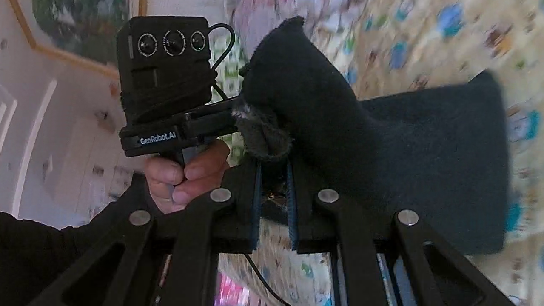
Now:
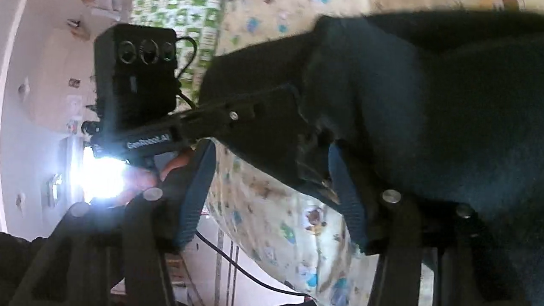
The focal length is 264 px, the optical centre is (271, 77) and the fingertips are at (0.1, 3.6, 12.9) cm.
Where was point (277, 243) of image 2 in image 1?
[299, 282]
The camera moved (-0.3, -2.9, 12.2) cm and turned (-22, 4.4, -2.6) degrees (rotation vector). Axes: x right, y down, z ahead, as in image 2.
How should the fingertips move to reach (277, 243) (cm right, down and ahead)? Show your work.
Same point in image 1: (299, 282)
Lens distortion: too large to triangulate
Estimated depth ≈ 26.8 cm
Right of the camera ≈ 0.7 cm
Down from the camera ≈ 19.7 cm
Offset = (right, down, depth) - fingertips = (0.7, 19.7, 26.8) - (0.1, 3.6, 12.9) = (0.6, 16.1, 13.9) cm
Between the fingers? no
